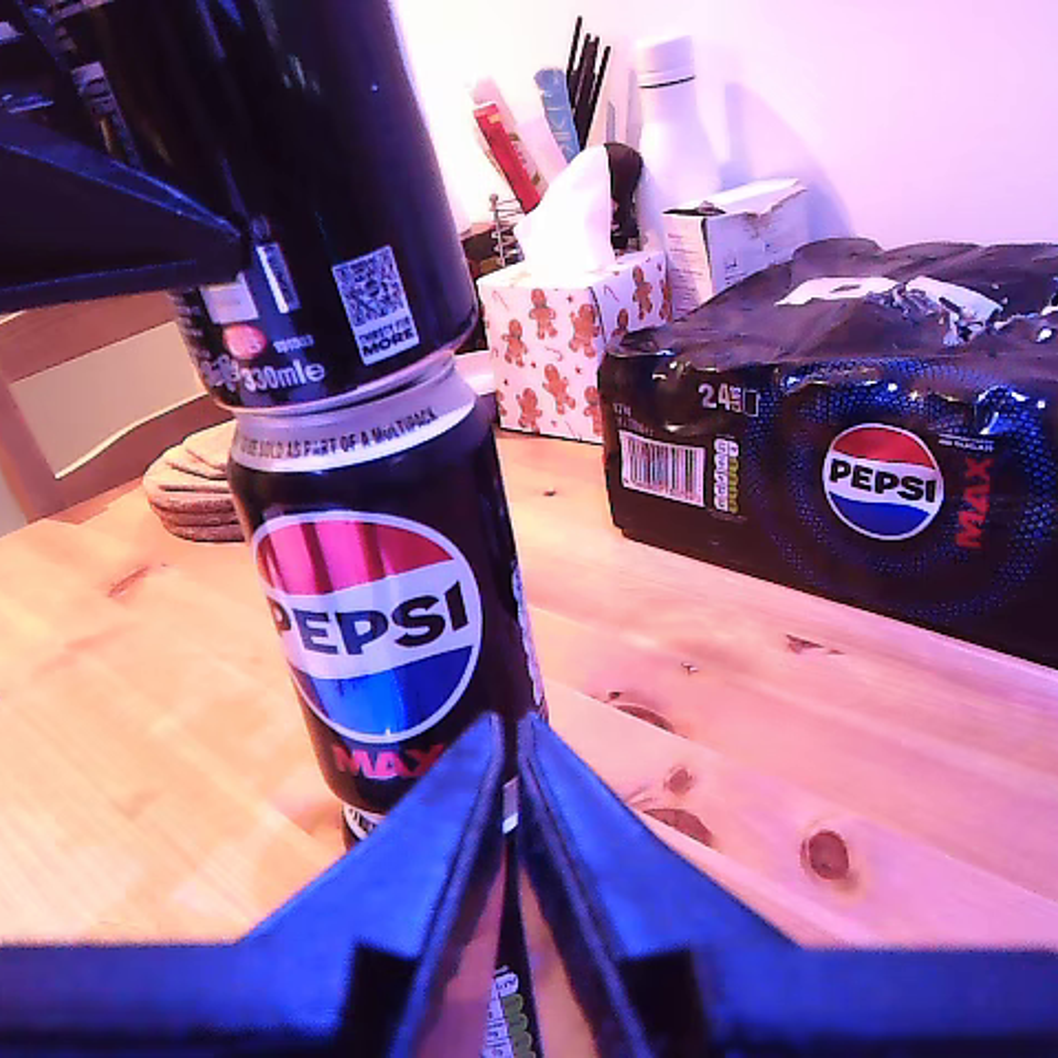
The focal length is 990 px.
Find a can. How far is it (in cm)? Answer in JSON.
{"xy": [373, 508], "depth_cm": 21.6}
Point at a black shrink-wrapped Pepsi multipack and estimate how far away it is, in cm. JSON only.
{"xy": [926, 435], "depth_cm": 44.6}
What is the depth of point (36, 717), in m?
0.57
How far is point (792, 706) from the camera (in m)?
0.45
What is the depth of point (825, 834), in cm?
38.1
